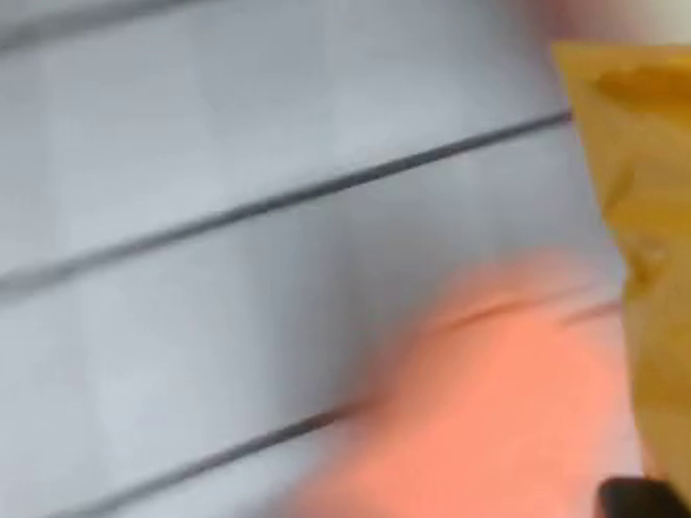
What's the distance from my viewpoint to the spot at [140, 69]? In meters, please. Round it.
Somewhere near 0.23 m.

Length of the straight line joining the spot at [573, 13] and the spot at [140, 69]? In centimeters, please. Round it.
9 cm

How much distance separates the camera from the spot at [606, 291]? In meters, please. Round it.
The camera is 0.25 m from the spot at [606, 291].

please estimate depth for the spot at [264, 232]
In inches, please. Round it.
About 9 in.

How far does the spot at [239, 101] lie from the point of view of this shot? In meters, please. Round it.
Looks like 0.24 m.

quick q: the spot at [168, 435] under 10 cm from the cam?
Nope.

